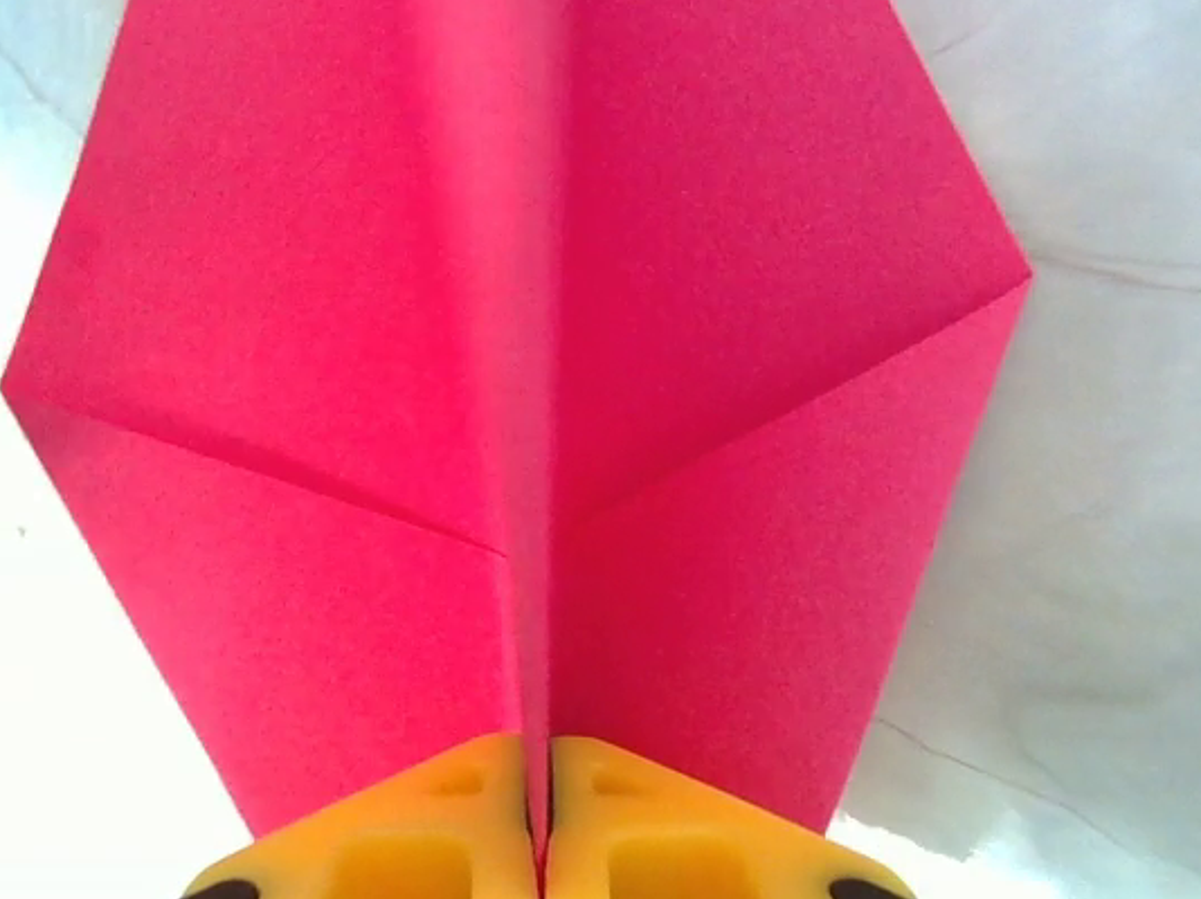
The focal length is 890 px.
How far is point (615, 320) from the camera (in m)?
0.09
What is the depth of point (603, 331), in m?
0.09
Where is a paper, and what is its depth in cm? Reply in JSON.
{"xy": [520, 324], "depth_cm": 9.3}
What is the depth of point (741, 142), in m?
0.08
